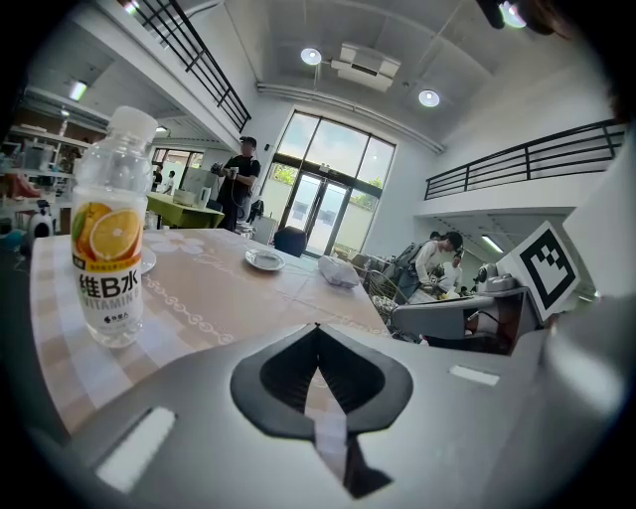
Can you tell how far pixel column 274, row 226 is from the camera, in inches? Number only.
156.9

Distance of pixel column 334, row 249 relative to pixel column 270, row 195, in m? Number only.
2.499

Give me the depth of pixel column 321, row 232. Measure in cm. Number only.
439.3

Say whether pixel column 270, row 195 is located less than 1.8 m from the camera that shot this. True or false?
false

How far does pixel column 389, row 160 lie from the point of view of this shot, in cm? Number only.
394.7

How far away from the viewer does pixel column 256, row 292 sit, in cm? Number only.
27.4

